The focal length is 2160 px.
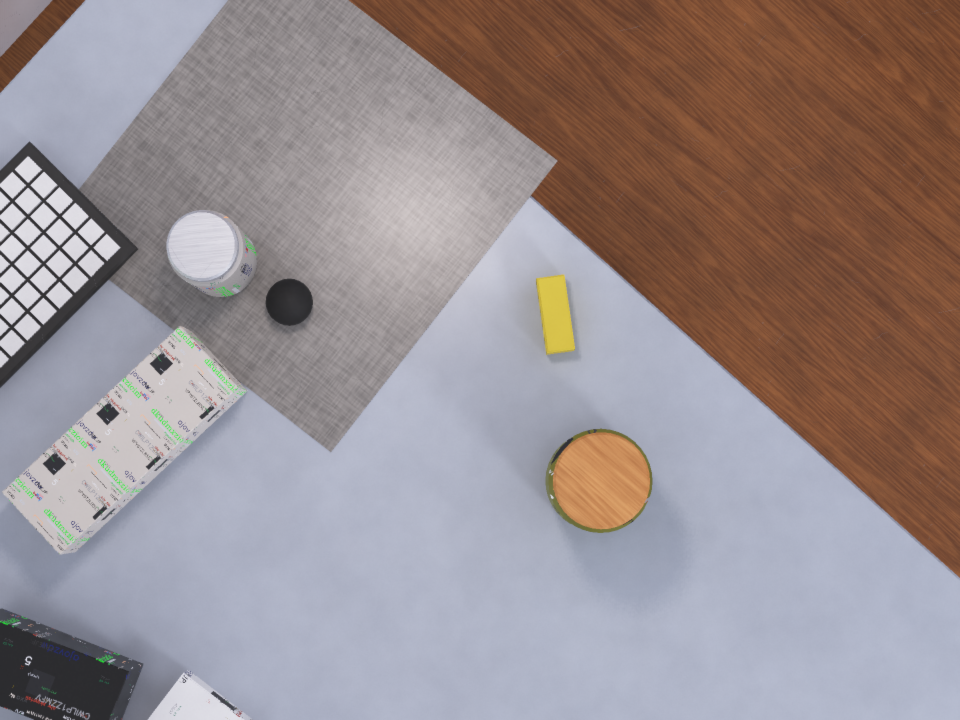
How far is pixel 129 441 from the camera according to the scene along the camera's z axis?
1.773 m

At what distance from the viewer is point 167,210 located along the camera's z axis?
72.93 inches

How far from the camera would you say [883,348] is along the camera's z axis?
2.658 meters

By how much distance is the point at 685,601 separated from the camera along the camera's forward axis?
183.2 cm

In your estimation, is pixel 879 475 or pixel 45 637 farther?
pixel 879 475

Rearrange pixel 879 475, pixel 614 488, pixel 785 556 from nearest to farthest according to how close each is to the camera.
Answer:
pixel 614 488 < pixel 785 556 < pixel 879 475

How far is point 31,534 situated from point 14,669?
0.432 ft

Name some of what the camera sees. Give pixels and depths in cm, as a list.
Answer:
- block (555, 314): 181.9 cm
- box (124, 441): 177.3 cm

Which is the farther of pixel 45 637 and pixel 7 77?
pixel 7 77

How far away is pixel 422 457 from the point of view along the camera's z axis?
6.038 ft

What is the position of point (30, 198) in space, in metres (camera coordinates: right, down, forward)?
(-0.382, -0.137, 1.837)

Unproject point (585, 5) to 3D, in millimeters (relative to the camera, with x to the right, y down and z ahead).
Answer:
(131, -440, 2684)

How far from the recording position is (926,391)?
8.708ft

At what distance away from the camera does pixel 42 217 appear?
1.836m

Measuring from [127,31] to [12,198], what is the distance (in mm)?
175

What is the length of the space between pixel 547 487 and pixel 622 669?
0.582ft

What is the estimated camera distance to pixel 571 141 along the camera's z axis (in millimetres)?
2675

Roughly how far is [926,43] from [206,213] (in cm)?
125.9
